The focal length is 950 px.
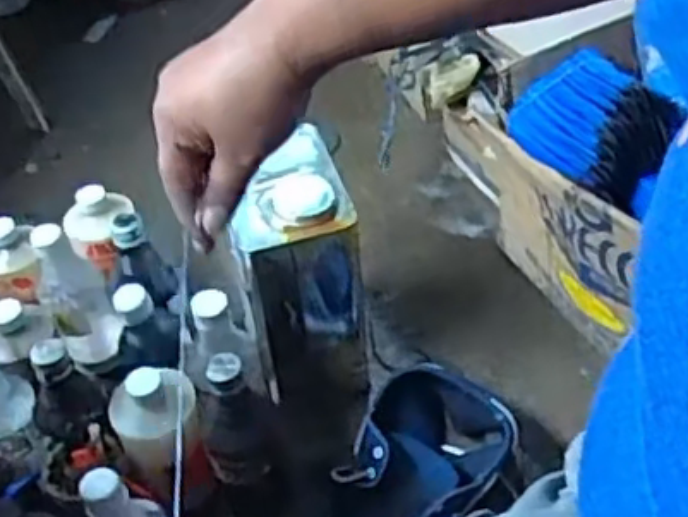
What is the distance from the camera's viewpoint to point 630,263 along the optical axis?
826 millimetres

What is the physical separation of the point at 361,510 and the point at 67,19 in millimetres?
1048

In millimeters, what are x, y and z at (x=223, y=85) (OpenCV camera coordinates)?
(-57, -83, 454)

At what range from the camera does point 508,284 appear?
41.18 inches

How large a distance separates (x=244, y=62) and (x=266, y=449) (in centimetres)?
44.1

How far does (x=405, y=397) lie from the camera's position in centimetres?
87.4

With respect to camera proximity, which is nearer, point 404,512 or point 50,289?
point 404,512

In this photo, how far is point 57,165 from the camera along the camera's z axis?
1266 mm

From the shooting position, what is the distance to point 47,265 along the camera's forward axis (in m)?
0.898

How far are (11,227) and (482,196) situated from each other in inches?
20.73

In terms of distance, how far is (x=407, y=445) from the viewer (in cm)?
84.7

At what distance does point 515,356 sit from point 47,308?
0.461m

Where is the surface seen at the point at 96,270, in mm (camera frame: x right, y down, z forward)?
(-244, 12, 939)

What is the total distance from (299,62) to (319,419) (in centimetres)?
55.5

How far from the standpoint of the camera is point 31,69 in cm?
141.4

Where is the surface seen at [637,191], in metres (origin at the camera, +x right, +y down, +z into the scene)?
(0.248, -0.057, 0.808)

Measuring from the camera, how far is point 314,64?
0.448 meters

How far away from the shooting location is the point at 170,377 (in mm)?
805

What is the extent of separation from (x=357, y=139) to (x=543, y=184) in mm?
419
